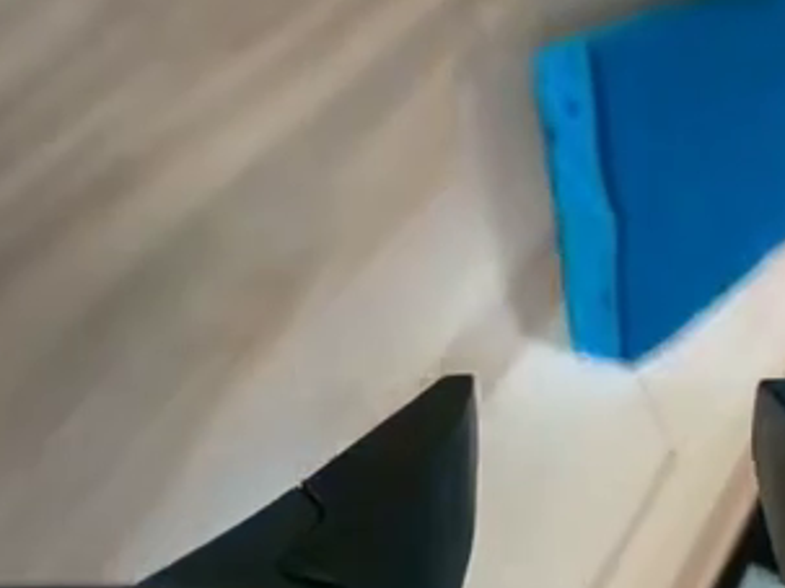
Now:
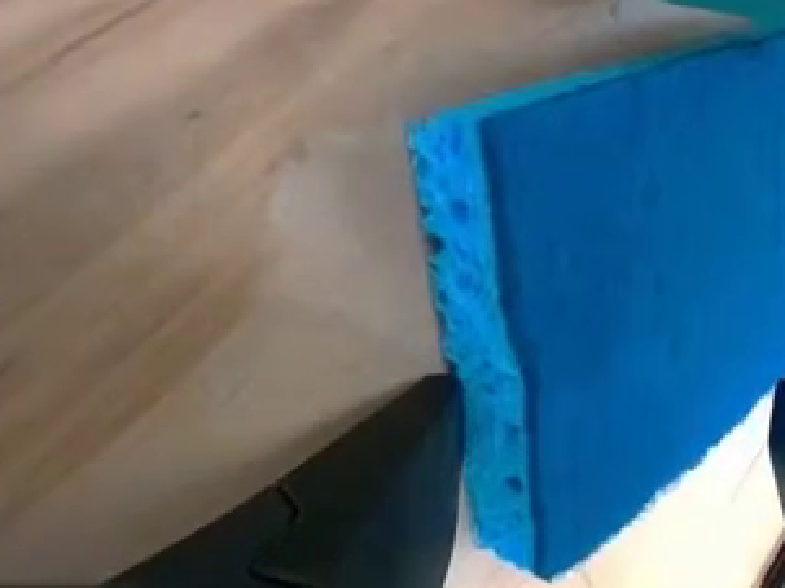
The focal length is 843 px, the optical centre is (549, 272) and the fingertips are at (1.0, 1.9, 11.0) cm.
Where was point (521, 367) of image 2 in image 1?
[614, 210]
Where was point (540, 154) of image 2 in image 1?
[626, 67]
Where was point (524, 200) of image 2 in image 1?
[617, 100]
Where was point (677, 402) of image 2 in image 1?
[714, 248]
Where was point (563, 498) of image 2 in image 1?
[639, 305]
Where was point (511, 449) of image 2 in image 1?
[604, 269]
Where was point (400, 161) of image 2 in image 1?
[520, 79]
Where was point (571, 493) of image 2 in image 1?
[644, 303]
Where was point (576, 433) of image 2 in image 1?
[649, 262]
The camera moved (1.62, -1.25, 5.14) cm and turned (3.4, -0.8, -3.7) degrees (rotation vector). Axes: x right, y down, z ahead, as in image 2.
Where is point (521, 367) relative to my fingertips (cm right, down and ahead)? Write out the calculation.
Same point in image 1: (614, 210)
Lens distortion: small
Without the rotation = (614, 210) rotated by (-3.4, 0.8, 3.7) degrees = (628, 265)
Disparity in x = 628 - 521 = 107 px
Pixels from centre = 628 - 549 = 79 px
Depth = (focal length · move right - pixels from centre · move ahead) / disparity = (843 · 1.62 - 79 · 5.14) / 107 = (1365.66 - 406.06) / 107 = 959.6 / 107 = 9.0 cm
Right of the camera = (x - centre x) · depth / focal length = (521 - 549) · 9.0 / 843 = -0.3 cm
Down from the camera = (y - centre y) · depth / focal length = (367 - 272) · 9.0 / 843 = 1.0 cm
From the fingertips = (right, down, depth) - fingertips = (-0.3, 1.0, 9.0) - (1.0, 1.9, 11.0) = (-1.3, -0.9, -2.0) cm
Between the fingers? maybe
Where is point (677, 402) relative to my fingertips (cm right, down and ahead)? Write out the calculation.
Same point in image 1: (714, 248)
Lens distortion: small
Without the rotation = (714, 248) rotated by (-3.4, 0.8, 3.7) degrees = (726, 309)
Disparity in y = 309 - 402 = -93 px
Pixels from centre = 309 - 272 = 37 px
Depth = (focal length · move down - pixels from centre · move ahead) / disparity = (843 · (-1.25) - 37 · 5.14) / (-93) = (-1053.75 - 190.18) / (-93) = -1243.93 / (-93) = 13.4 cm
Right of the camera = (x - centre x) · depth / focal length = (677 - 549) · 13.4 / 843 = 2.0 cm
Down from the camera = (y - centre y) · depth / focal length = (402 - 272) · 13.4 / 843 = 2.1 cm
From the fingertips = (right, down, depth) - fingertips = (2.0, 2.1, 13.4) - (1.0, 1.9, 11.0) = (1.0, 0.2, 2.4) cm
Between the fingers? no
